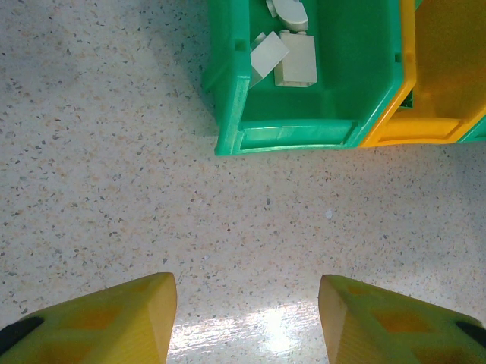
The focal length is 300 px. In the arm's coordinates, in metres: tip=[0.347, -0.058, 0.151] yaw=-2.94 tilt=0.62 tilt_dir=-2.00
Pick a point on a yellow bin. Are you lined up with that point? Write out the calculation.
Yellow bin: at (449, 89)
Where the gripper would land, going straight down: (176, 230)
Offset right in the picture ≈ 0.252 m
Offset up in the picture ≈ 0.126 m
Picture right, in the arm's axes = (cos(yaw), sin(yaw)) = (cos(-2.94), sin(-2.94)) = (-0.980, -0.200)
Picture up, in the arm's axes = (-sin(yaw), cos(yaw)) = (0.200, -0.980)
Move = offset right × picture right + offset up × picture up = 0.252 × (-0.980, -0.200) + 0.126 × (0.200, -0.980) = (-0.222, -0.174) m
New position = tip + move = (0.347, -0.058) + (-0.222, -0.174) = (0.125, -0.232) m
Length of the move = √((-0.222)² + (-0.174)²) = 0.282 m
Lined up (within 0.02 m)? 0.282 ≥ 0.02, so no
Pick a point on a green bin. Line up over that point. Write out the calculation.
Green bin: at (329, 114)
Where the gripper would land, going straight down: (176, 230)
Offset right in the picture ≈ 0.129 m
Offset up in the picture ≈ 0.095 m
Picture right, in the arm's axes = (cos(yaw), sin(yaw)) = (cos(-2.94), sin(-2.94)) = (-0.980, -0.200)
Picture up, in the arm's axes = (-sin(yaw), cos(yaw)) = (0.200, -0.980)
Move = offset right × picture right + offset up × picture up = 0.129 × (-0.980, -0.200) + 0.095 × (0.200, -0.980) = (-0.107, -0.119) m
New position = tip + move = (0.347, -0.058) + (-0.107, -0.119) = (0.240, -0.177) m
Length of the move = √((-0.107)² + (-0.119)²) = 0.160 m
Lined up already (within 0.02 m)? 0.160 ≥ 0.02, so no
